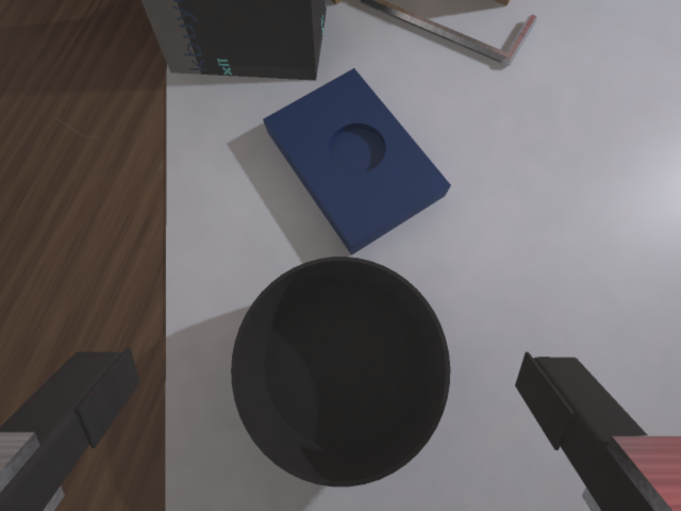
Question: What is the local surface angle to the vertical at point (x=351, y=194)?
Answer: Approximately 90°

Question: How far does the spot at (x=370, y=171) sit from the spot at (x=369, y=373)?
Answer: Approximately 7.9 cm

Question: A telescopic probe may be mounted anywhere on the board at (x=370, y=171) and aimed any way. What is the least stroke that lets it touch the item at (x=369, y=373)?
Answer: Approximately 0.9 cm

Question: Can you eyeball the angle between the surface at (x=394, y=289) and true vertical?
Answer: Approximately 7°

